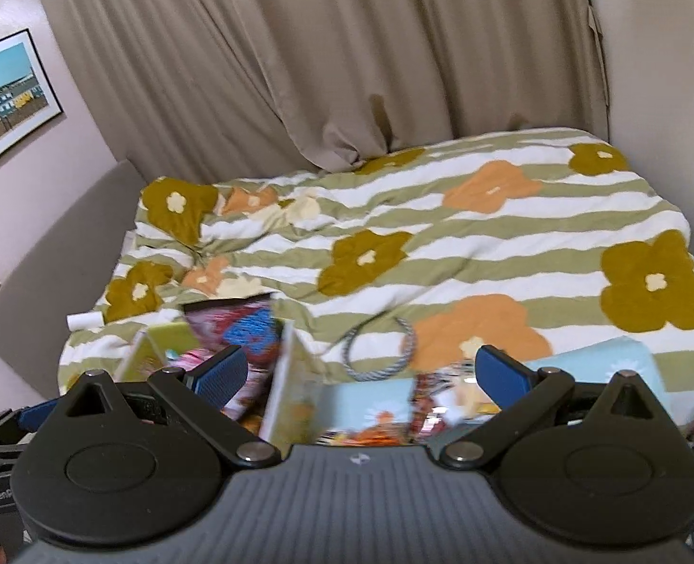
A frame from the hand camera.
the spot at pixel <341, 36> range from camera: 100cm
depth of the spot at pixel <109, 21>: 94cm
depth reading for the spot at pixel <76, 147>: 119cm
the spot at pixel <296, 175> camera range: 140cm
